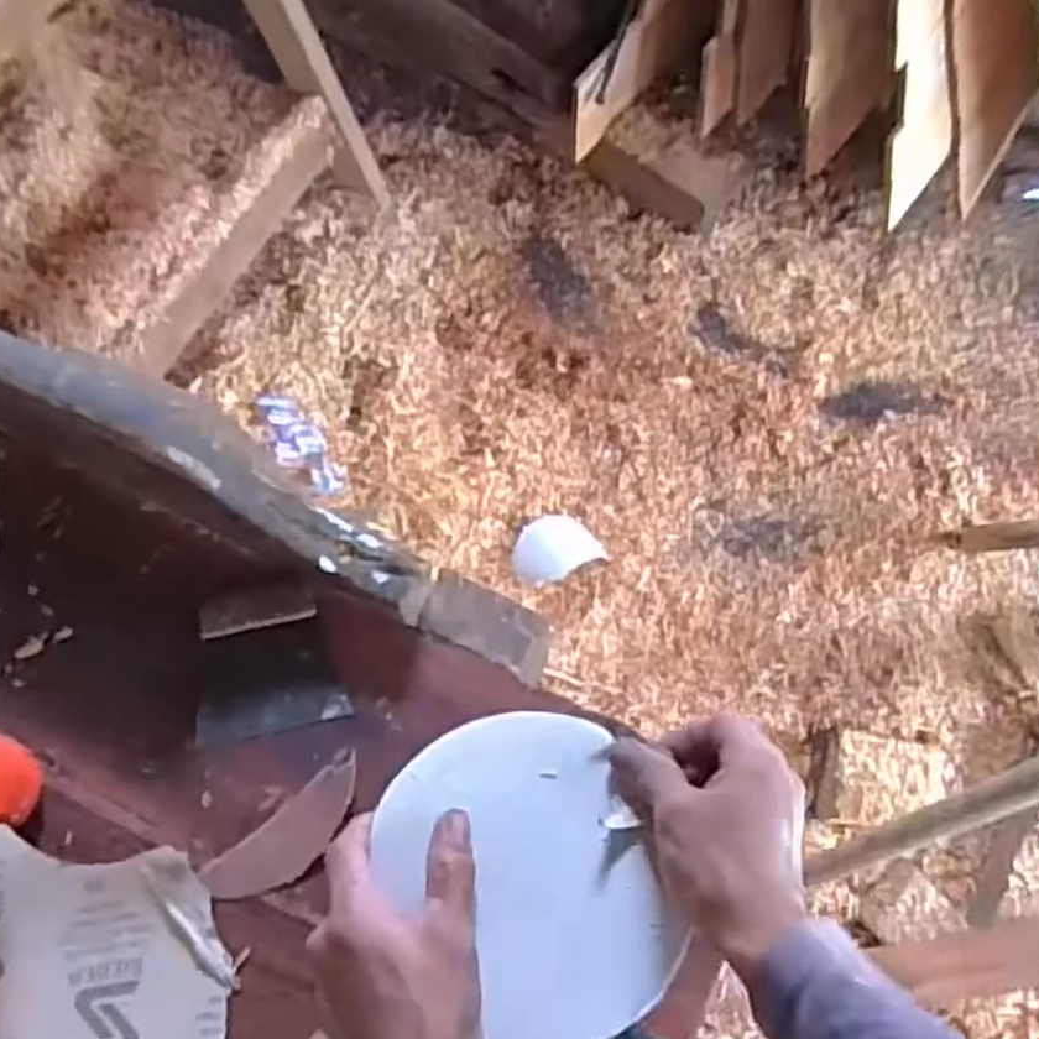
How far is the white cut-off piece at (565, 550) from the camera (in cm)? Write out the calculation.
Endpoints: (514, 572), (593, 533)
Actual span ≈ 14.3 cm
Span in pixels = sqrt((593 - 514)^2 + (572 - 533)^2) = 88 px
Focal length ≈ 960 px
Depth = focal length * actual span / span in pixels = 960 * 14.3 / 88 = 156.0 cm
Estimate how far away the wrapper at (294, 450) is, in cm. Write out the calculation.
Endpoints: (272, 393), (324, 495)
Actual span ≈ 18.8 cm
Span in pixels = sqrt((324 - 272)^2 + (495 - 393)^2) = 114 px
Depth = focal length * actual span / span in pixels = 960 * 18.8 / 114 = 158.3 cm
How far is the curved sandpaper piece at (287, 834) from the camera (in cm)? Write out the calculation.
Endpoints: (201, 883), (356, 755)
Actual span ≈ 13.8 cm
Span in pixels = sqrt((356 - 201)^2 + (883 - 755)^2) = 201 px
Depth = focal length * actual span / span in pixels = 960 * 13.8 / 201 = 65.9 cm
